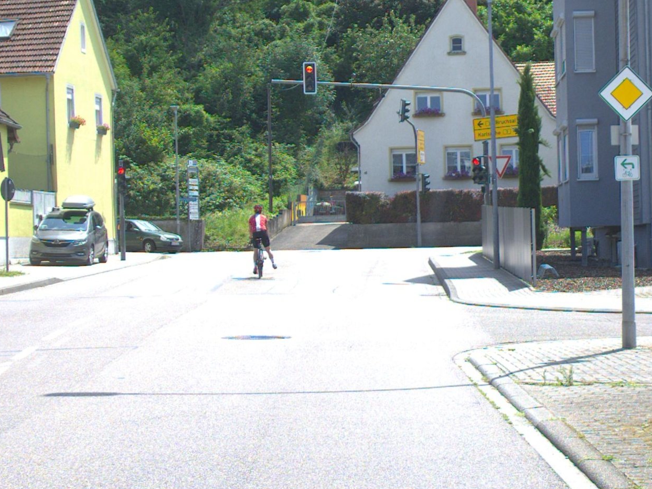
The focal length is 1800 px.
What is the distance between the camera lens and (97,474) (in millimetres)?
10484

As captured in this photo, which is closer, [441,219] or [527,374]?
[527,374]

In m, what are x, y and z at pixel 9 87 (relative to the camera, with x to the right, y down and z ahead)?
(-10.51, -5.17, 59.59)

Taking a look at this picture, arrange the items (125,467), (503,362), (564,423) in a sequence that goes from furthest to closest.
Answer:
(503,362)
(564,423)
(125,467)

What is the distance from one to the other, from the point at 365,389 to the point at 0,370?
4.45 meters

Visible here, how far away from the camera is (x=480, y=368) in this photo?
59.0 ft

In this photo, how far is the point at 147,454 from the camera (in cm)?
1130

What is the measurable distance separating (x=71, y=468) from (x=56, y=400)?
13.2 ft

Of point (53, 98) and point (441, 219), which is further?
point (441, 219)

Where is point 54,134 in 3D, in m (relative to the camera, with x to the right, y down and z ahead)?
(-8.94, -3.61, 59.23)

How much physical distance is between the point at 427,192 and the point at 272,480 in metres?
68.9

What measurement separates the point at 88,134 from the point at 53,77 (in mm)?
2724

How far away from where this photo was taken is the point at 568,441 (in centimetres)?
1152

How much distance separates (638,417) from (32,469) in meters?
4.41

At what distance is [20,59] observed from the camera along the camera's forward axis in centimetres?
5966

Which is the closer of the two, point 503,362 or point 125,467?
point 125,467

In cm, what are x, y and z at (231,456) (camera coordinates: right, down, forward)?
(-59, 132, 1127)

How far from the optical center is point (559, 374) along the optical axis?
16.1 metres

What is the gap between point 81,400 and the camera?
48.1 ft

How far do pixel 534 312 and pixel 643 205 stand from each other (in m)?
15.6

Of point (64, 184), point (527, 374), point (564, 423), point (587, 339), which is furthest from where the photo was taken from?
point (64, 184)

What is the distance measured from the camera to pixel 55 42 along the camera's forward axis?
59.9 meters

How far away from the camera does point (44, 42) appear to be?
197 feet
